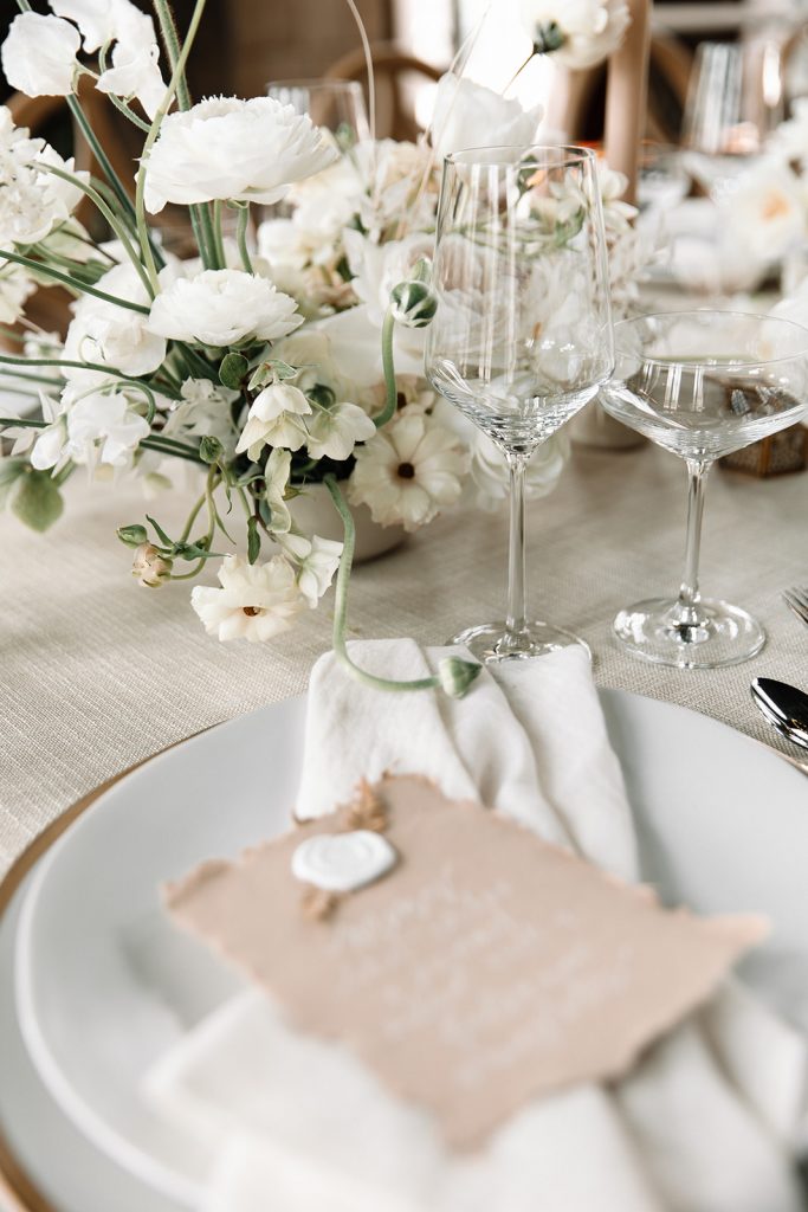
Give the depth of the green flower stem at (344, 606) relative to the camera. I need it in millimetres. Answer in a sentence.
In this image, the depth of the green flower stem at (344, 606) is roughly 649 mm.
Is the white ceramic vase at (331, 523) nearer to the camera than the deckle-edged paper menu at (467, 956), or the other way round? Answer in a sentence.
Between the deckle-edged paper menu at (467, 956) and the white ceramic vase at (331, 523), the one more in the foreground is the deckle-edged paper menu.
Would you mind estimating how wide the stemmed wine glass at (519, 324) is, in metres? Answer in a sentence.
The width of the stemmed wine glass at (519, 324) is 0.070 m.
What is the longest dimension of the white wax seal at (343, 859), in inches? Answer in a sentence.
At full length, the white wax seal at (343, 859) measures close to 1.3 in.
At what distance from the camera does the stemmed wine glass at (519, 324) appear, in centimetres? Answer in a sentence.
The stemmed wine glass at (519, 324) lies at roughly 64.2 cm from the camera.
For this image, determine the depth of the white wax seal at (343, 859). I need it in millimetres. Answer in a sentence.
From where the picture was taken, the white wax seal at (343, 859) is about 509 mm away.
